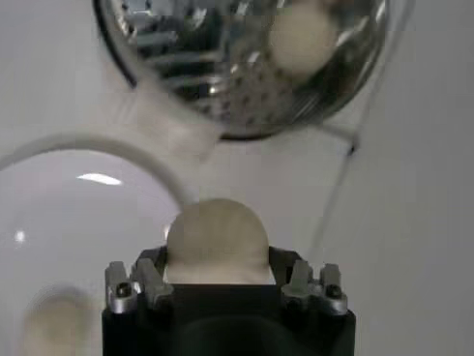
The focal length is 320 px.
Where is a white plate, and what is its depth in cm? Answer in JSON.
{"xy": [74, 209], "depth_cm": 42.7}
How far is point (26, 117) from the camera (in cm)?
41.6
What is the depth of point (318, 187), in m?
0.552
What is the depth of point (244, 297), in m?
0.154
